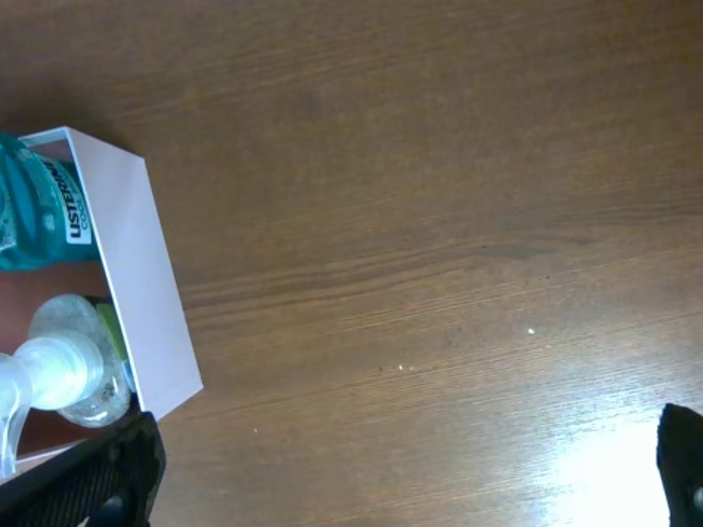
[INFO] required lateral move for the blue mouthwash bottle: left
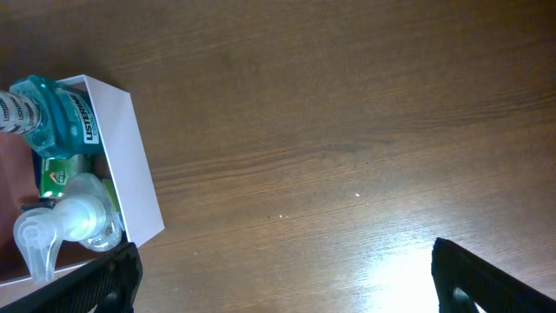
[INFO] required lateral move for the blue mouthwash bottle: left
